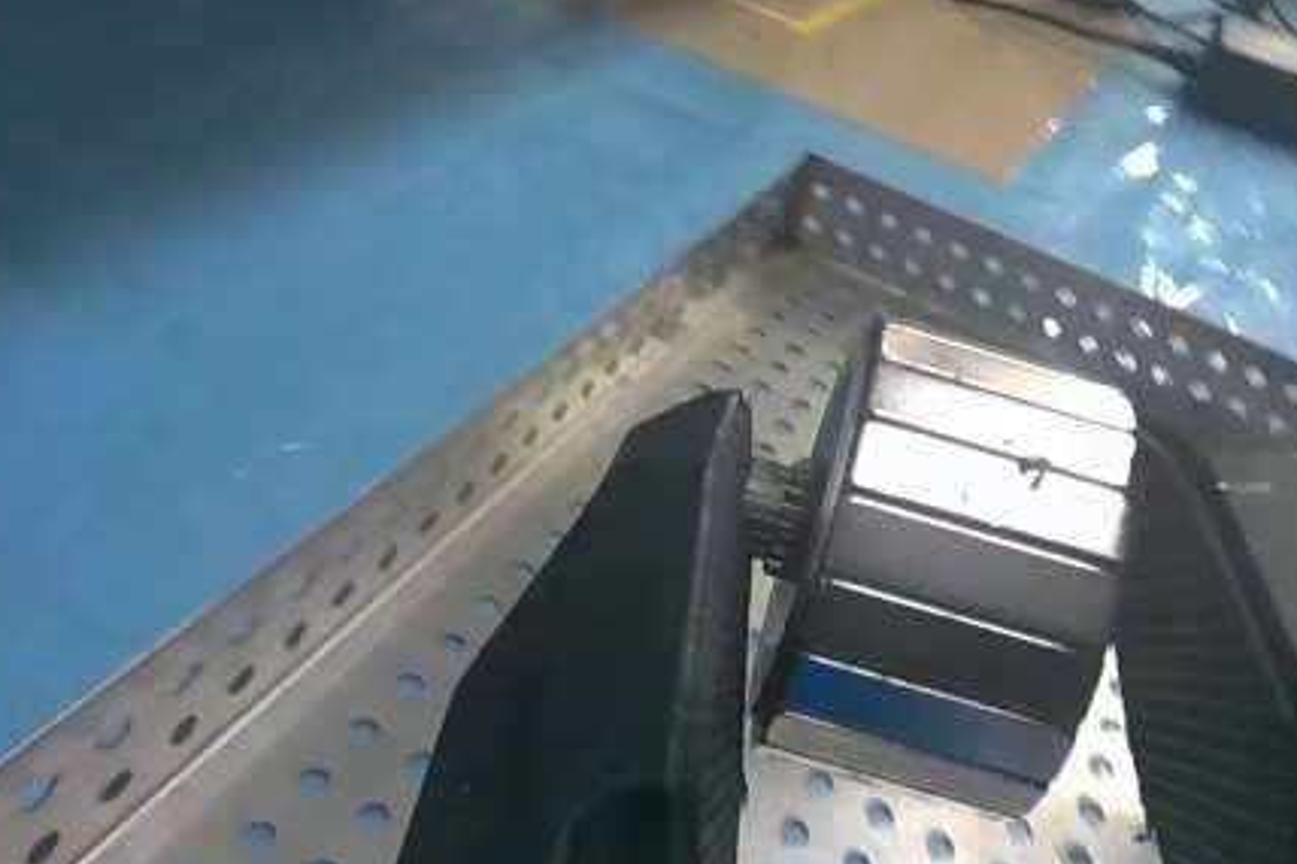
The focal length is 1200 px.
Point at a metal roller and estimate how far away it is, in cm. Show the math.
Pixel: (943, 541)
Opposite edges: (871, 775), (993, 350)
Size in pixels = sqrt((993 - 871)**2 + (775 - 350)**2) = 442 px
Actual size ~ 3.5 cm
Depth = focal length * actual size / size in pixels = 1200 * 3.5 / 442 = 9.5 cm
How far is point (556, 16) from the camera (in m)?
0.634
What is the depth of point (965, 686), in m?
0.087
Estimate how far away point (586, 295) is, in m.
0.411
